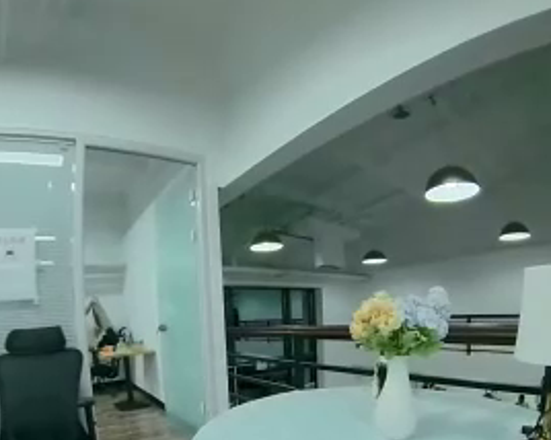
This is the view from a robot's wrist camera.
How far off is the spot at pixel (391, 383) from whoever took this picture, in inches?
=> about 25.3 in
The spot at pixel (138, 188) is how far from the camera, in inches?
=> about 108.7 in
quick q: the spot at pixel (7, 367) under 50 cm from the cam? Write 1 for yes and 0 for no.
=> 0
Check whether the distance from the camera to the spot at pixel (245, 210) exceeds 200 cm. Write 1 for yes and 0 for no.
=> 1
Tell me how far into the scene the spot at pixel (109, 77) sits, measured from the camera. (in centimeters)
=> about 234.4 cm
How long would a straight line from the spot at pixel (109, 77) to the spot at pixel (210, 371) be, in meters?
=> about 2.472 m
